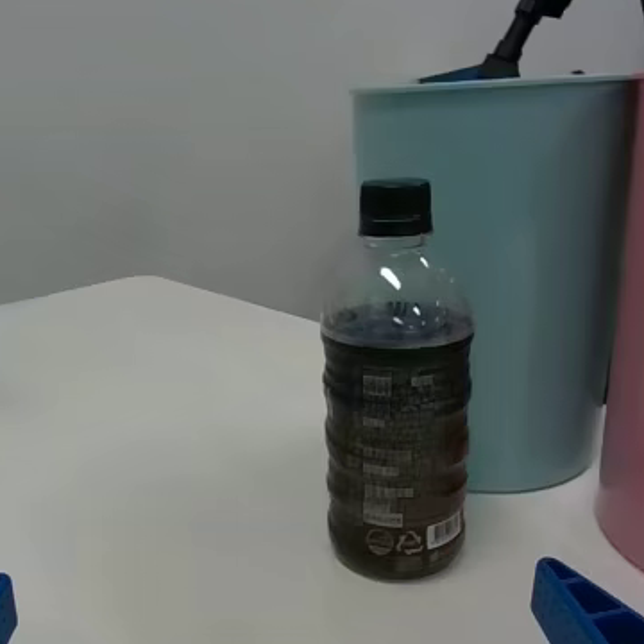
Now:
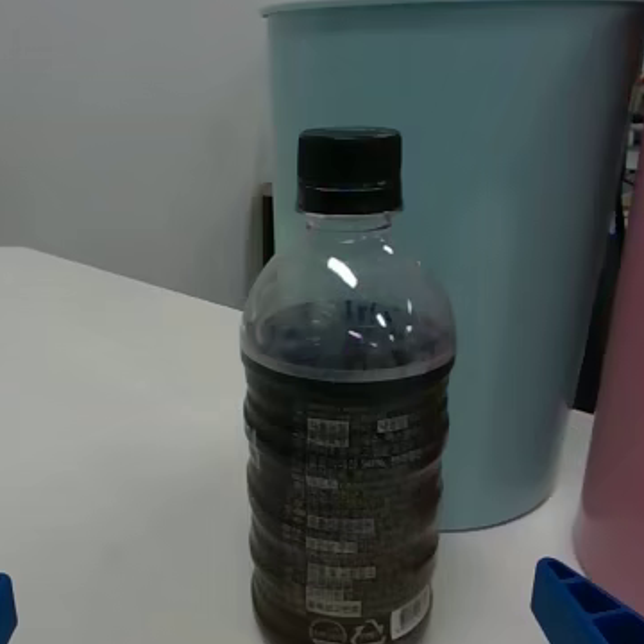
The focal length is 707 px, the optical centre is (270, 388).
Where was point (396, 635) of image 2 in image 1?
[431, 546]
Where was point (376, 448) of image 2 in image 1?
[411, 397]
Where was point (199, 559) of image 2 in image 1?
[291, 502]
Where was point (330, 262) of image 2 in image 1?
[382, 270]
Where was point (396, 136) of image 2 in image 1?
[426, 184]
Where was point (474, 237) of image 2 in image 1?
[503, 256]
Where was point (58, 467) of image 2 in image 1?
[187, 439]
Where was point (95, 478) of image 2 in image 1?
[215, 447]
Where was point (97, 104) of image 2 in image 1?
[224, 153]
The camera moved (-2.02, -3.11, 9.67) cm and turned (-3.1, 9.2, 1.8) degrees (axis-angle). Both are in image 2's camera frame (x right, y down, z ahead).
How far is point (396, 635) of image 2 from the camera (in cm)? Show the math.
Same point in image 1: (431, 546)
Lens distortion: small
Without the rotation = (431, 546) rotated by (3.1, -9.2, -1.8) degrees = (318, 500)
Shift in y = 500 − 635 = -135 px
Pixels from centre = 500 − 388 = 112 px
Depth = (focal length × move down − pixels from centre × move ahead) ÷ shift = (707 × (-3.11) − 112 × 9.67) ÷ (-135) = (-2198.77 − 1083.04) ÷ (-135) = -3281.81 ÷ (-135) = 24.3 cm
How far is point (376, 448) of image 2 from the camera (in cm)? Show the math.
Same point in image 1: (411, 397)
Lens distortion: small
Without the rotation = (411, 397) rotated by (3.1, -9.2, -1.8) degrees = (295, 356)
Shift in y = 356 − 448 = -92 px
Pixels from centre = 356 − 388 = -32 px
Depth = (focal length × move down − pixels from centre × move ahead) ÷ shift = (707 × (-3.11) − (-32) × 9.67) ÷ (-92) = (-2198.77 − (-309.44)) ÷ (-92) = -1889.33 ÷ (-92) = 20.5 cm
